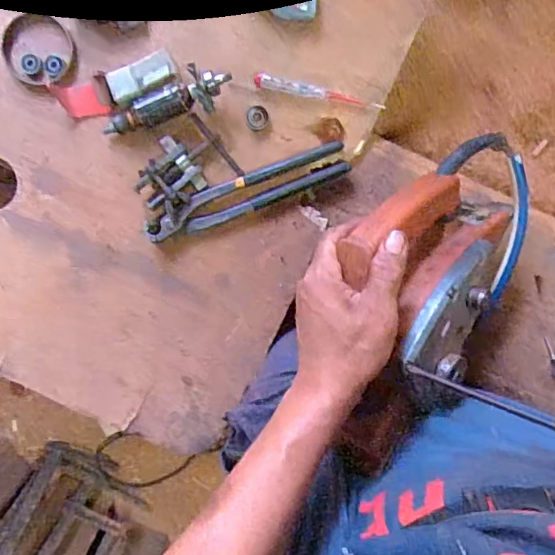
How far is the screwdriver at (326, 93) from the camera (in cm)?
54.6
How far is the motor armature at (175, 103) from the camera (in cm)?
53.4
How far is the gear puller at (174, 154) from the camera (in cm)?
53.8
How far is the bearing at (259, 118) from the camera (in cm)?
54.7
